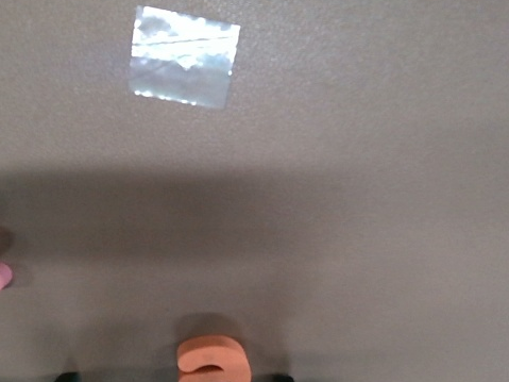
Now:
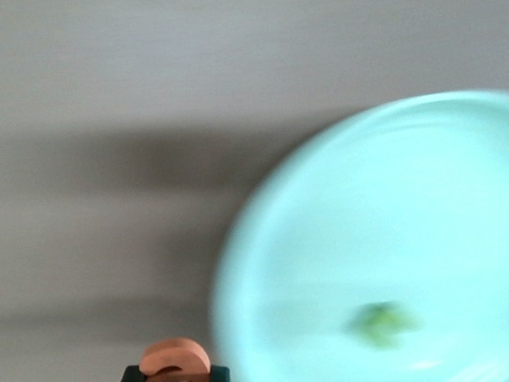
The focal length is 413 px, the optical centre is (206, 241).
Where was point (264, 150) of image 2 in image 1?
out of view
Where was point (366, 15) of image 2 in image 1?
out of view
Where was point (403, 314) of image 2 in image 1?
out of view
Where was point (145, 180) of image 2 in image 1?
out of view
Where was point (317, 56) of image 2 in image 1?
out of view
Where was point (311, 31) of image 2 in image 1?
out of view
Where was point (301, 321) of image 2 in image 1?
out of view
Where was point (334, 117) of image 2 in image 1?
out of view
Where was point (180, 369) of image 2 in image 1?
moved
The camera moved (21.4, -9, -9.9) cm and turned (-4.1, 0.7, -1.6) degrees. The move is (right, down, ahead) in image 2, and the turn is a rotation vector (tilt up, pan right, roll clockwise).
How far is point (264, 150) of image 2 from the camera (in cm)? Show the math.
Same point in image 1: out of view, so can't triangulate
Estimated depth ≈ 20.1 cm
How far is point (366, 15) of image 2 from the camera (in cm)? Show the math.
Same point in image 1: out of view, so can't triangulate
Estimated depth ≈ 18.4 cm
